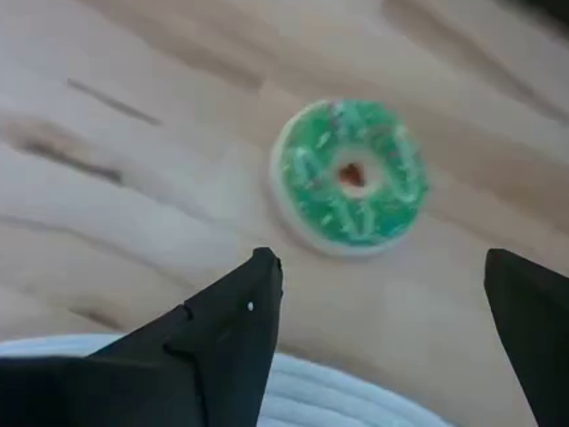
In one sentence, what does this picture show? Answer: It shows a green-topped donut-shaped item on a wood-grain surface, with black gripper fingers on either side and a white ridged object at the bottom edge.
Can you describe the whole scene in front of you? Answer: A small donut-shaped item with green icing-like decoration and pale squiggles lies on a light wood-grain surface. My dark gripper fingers reach in from the lower left and right, and part of a white, ridged object shows along the bottom edge. The view is somewhat blurry.
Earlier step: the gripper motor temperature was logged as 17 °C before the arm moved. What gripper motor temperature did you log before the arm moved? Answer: 17 °C
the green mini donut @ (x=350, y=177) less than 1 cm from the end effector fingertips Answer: No.
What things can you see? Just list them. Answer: Green toy-like donut, wooden surface, white ridged object, black gripper fingers
